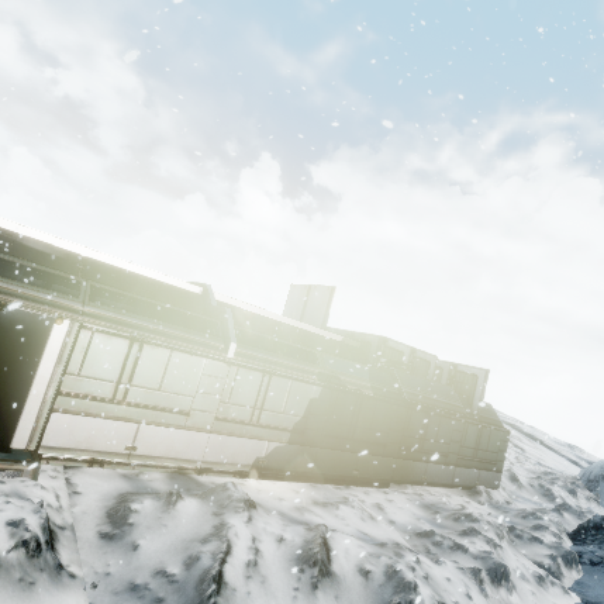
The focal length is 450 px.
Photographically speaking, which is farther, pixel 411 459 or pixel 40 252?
pixel 411 459

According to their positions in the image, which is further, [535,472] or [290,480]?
[535,472]

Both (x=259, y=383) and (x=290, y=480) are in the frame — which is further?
(x=290, y=480)

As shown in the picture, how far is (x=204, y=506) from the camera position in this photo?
886 centimetres

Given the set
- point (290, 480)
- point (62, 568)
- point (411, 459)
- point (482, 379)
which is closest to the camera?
point (62, 568)

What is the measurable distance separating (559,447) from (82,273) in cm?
5310

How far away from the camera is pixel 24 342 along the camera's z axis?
9044mm

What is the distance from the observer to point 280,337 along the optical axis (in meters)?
15.0

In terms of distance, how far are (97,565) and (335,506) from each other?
237 inches

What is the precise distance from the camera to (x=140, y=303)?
16.6 m

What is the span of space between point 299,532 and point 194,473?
333 cm

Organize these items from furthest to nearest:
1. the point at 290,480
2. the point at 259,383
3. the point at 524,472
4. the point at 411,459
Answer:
the point at 524,472
the point at 411,459
the point at 290,480
the point at 259,383

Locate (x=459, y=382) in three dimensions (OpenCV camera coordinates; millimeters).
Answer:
(7036, 3621, 19894)

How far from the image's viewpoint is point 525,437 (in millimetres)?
46740

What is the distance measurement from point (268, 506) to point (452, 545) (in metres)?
4.89

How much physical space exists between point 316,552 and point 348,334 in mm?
11282

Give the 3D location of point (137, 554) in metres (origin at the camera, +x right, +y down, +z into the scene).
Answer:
(-2.65, 4.09, 7.38)

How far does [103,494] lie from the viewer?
8.83m

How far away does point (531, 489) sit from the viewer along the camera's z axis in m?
22.7

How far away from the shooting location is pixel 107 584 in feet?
22.2

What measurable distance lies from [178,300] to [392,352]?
29.2 ft

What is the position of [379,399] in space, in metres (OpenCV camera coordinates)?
(2.57, 3.23, 14.79)

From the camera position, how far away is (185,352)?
35.5 ft
